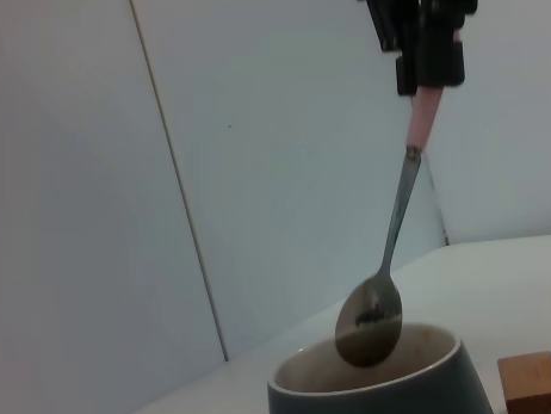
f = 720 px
<question>distance from camera to the spot at x=373, y=269? Roughly is fine.</question>
<answer>approximately 76 centimetres</answer>
<question>please estimate depth for the spot at x=326, y=308
Roughly is fine.</question>
<answer>approximately 70 centimetres</answer>
<question>What distance is the spot at x=197, y=337 from the camera at? Roughly is fine.</question>
<answer>approximately 59 centimetres</answer>
<question>How much is the distance from the spot at x=334, y=242 to the spot at x=348, y=63? Roughly is fine.</question>
<answer>approximately 19 centimetres</answer>
<question>How far away from the viewer does the spot at x=451, y=214 sit? Roughly is fine.</question>
<answer>approximately 84 centimetres</answer>
<question>Going by depth from the camera, is the spot at x=334, y=242 the nearer one relative to the spot at x=204, y=142?</question>
<answer>no</answer>
